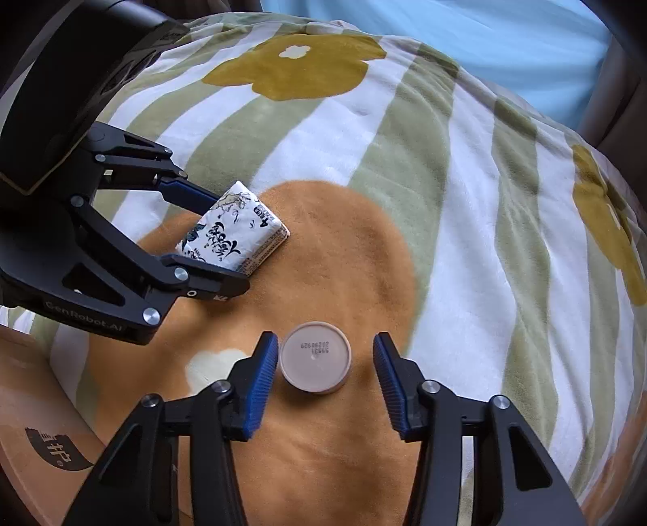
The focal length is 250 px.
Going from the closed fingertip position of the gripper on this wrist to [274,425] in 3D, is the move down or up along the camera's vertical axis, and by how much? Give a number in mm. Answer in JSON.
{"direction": "down", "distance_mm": 42}

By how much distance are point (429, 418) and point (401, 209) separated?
0.134 meters

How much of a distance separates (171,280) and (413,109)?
26.9 cm

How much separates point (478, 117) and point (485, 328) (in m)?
0.287

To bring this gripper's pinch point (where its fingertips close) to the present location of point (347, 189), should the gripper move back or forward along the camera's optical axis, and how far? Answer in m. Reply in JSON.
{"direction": "forward", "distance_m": 0.032}

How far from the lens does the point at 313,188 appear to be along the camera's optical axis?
161 millimetres

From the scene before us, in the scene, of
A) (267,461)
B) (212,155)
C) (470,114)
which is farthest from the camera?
(470,114)

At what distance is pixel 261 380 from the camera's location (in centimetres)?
8.7

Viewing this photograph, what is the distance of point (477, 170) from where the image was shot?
194 millimetres

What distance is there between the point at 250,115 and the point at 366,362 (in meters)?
0.231

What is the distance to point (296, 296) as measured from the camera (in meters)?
0.144

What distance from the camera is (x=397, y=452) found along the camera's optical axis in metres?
0.104

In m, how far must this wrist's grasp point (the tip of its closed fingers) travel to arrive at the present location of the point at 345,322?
0.017

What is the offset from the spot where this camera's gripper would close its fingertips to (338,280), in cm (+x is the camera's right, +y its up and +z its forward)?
(0.7, 3.4, 1.6)

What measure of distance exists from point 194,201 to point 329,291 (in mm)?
110

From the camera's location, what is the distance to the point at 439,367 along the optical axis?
0.400ft

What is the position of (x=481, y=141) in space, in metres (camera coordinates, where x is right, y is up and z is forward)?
(0.182, 0.157, 0.214)

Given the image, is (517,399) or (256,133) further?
(256,133)

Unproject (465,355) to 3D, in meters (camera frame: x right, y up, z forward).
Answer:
(0.082, -0.046, 0.123)

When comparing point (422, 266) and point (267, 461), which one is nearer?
point (267, 461)

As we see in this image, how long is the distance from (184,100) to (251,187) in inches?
7.55

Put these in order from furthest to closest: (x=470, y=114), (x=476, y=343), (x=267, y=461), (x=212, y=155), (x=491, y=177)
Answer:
(x=470, y=114), (x=491, y=177), (x=212, y=155), (x=476, y=343), (x=267, y=461)

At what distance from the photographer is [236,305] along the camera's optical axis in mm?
143

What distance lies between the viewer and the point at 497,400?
63mm

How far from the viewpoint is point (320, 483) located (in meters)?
0.098

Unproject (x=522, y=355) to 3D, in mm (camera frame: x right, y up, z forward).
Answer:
(128, -51, 117)

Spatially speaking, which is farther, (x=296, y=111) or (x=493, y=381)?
(x=296, y=111)
